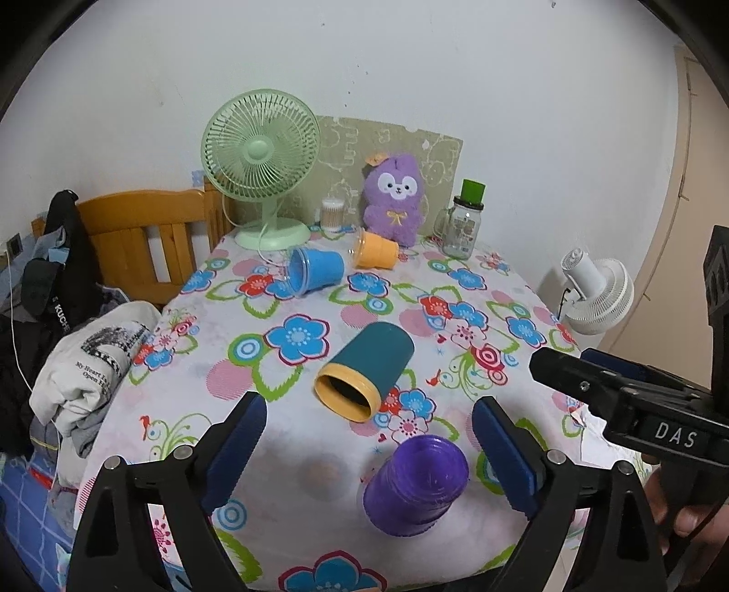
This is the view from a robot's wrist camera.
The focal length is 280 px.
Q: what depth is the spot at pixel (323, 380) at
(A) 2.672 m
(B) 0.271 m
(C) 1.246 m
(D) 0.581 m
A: (B)
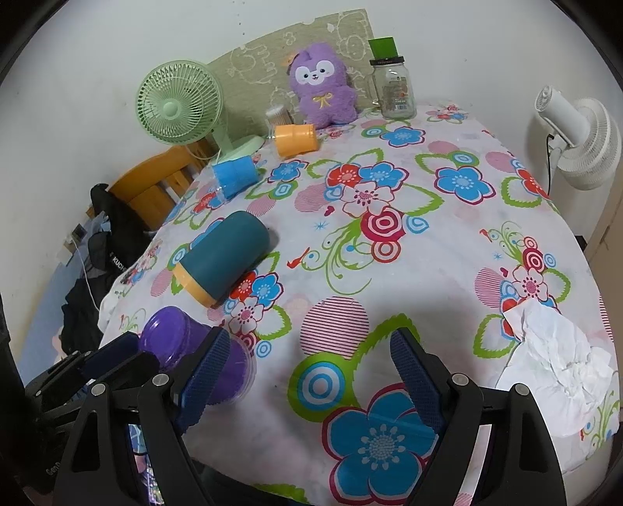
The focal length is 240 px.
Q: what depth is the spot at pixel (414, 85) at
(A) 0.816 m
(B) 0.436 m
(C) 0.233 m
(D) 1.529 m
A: (B)
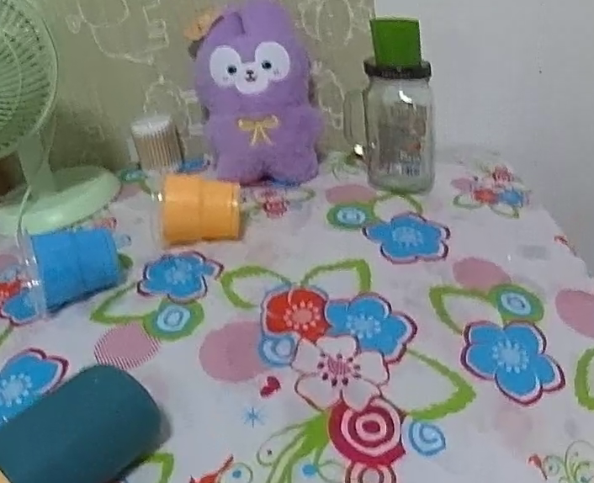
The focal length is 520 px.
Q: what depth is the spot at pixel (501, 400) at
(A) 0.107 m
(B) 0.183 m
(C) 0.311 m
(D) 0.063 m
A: (C)
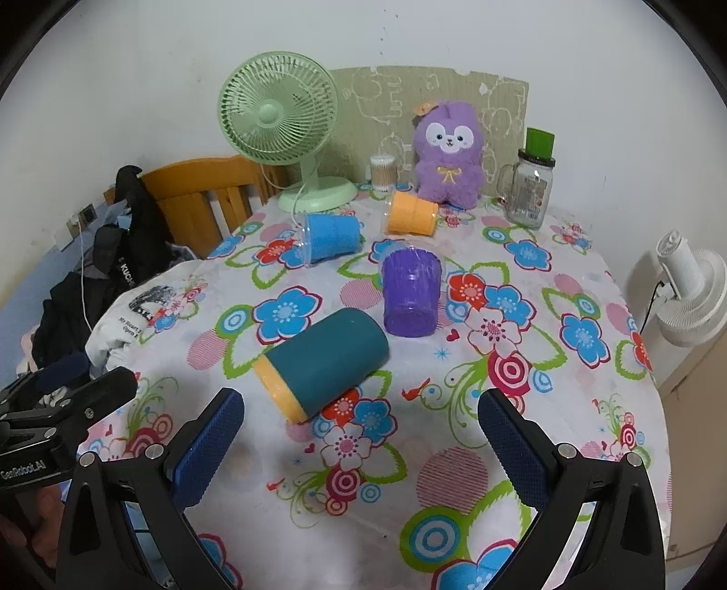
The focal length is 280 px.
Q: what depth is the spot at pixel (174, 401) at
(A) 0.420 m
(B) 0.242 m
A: (B)
